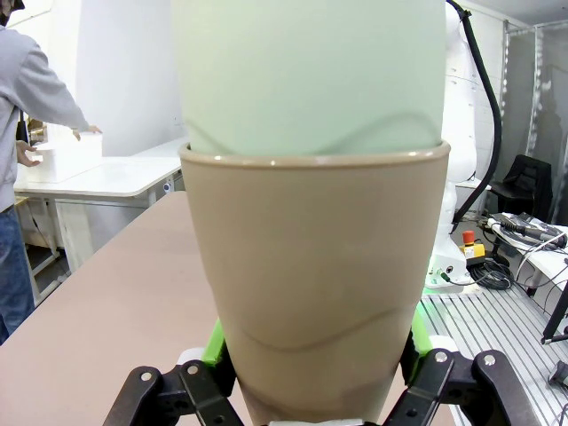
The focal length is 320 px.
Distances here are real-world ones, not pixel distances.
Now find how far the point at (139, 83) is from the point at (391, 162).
2.70 m
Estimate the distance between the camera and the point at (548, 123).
2.37 m
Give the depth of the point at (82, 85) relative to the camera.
1.52 m
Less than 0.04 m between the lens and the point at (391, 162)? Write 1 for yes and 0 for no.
0
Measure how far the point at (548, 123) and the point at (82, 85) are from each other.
3.96 m
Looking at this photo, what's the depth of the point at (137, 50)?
2.07 m
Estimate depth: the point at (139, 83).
2.24 m
